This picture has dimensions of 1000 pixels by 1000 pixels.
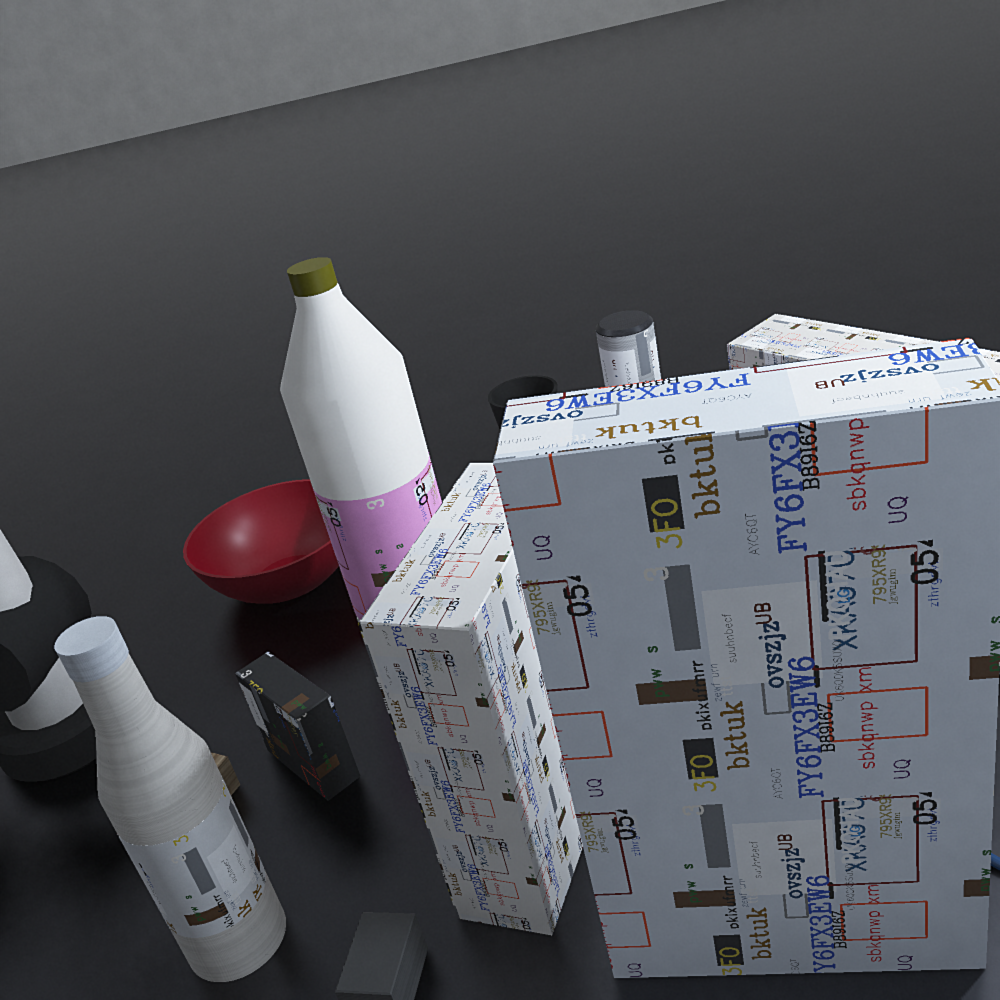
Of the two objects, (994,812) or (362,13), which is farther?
(362,13)

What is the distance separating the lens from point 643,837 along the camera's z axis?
50.5 centimetres

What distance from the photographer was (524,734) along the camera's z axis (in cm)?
55.1

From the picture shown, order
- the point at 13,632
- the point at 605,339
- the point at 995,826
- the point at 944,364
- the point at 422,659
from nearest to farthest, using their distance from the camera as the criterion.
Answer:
the point at 944,364 < the point at 422,659 < the point at 995,826 < the point at 13,632 < the point at 605,339

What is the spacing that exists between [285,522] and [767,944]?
618 mm

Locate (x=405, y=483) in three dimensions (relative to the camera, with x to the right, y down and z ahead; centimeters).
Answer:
(-6.7, -1.2, 75.1)

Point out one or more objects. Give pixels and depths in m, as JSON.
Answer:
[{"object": "bowl", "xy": [263, 545], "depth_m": 1.005}, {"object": "box", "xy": [299, 724], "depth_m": 0.685}]

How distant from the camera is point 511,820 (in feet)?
1.806

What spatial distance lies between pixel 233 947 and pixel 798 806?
1.078ft

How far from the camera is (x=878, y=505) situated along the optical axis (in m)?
0.397

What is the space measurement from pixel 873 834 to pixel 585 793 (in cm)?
13.2

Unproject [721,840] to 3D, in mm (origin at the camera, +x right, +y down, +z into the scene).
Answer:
(104, 160, 500)

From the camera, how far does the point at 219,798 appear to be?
0.574m

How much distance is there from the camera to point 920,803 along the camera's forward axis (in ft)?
1.556

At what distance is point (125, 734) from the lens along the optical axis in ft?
1.757

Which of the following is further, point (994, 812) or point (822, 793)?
point (994, 812)

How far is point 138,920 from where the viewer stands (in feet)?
2.179

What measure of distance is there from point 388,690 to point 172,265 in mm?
1669
